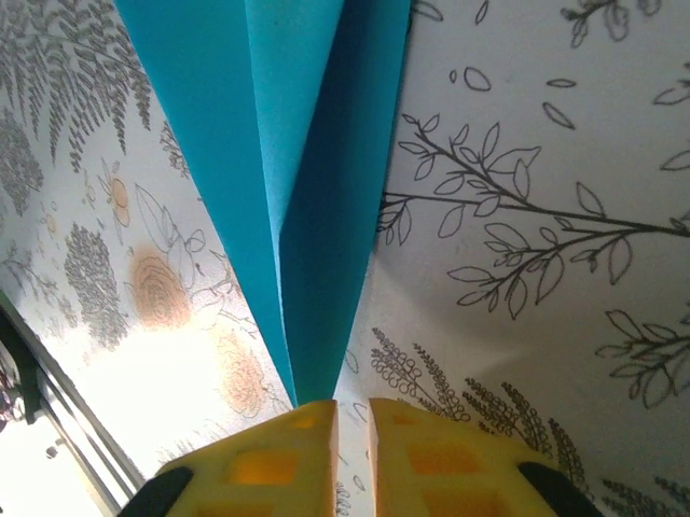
1. How far laterally do the gripper fingers have to travel to be aligned with the paper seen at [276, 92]? Reply in plain English.
That's 1.4 cm to the left.
2. How far should I advance the hand so its fingertips are level with the paper? Reply in plain English.
It's 1.3 cm.
3. In the camera on the hand, the paper is how much up or down from the gripper center line? Reply in plain English.
Approximately 6.7 cm up.
